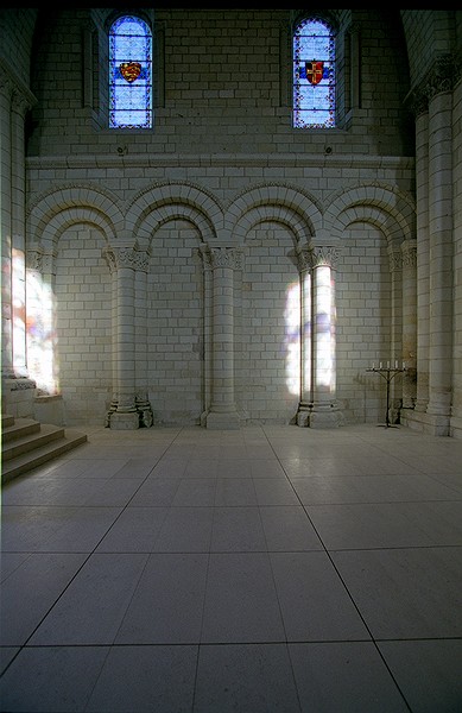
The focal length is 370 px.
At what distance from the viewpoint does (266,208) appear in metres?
7.88

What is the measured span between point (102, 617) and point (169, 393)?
6.08m

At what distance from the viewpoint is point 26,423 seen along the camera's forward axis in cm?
568

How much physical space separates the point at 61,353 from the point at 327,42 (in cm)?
913

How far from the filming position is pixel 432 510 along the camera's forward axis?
3.21m

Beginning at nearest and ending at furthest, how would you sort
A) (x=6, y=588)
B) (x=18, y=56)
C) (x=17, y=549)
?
(x=6, y=588) < (x=17, y=549) < (x=18, y=56)

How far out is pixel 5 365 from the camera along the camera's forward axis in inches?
257

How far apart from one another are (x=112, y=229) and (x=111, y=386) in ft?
11.0

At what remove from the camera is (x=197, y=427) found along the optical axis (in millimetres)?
7664

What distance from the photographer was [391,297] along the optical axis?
801 cm

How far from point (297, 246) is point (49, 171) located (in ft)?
17.9

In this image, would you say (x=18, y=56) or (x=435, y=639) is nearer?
(x=435, y=639)

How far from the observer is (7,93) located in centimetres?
691

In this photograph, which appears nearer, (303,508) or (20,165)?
(303,508)

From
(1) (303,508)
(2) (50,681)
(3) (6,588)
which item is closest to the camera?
(2) (50,681)

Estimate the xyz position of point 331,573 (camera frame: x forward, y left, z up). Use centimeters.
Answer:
(228, -63, -135)

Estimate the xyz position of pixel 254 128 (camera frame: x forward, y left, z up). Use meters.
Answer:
(7.87, -0.51, 4.88)

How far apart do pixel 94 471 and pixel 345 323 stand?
5853 millimetres

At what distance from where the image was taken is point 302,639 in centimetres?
173

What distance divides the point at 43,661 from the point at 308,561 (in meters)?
1.56

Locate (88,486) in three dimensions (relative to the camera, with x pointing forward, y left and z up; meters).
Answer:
(3.93, 1.53, -1.39)

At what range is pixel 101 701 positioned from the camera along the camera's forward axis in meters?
1.43

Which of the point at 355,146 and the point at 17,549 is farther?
the point at 355,146
